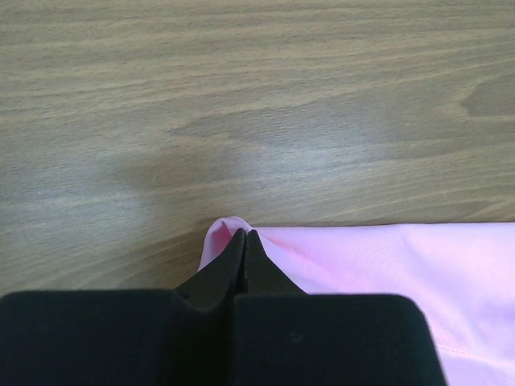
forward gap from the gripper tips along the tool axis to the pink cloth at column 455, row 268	1.5 centimeters
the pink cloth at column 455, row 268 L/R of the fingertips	Right
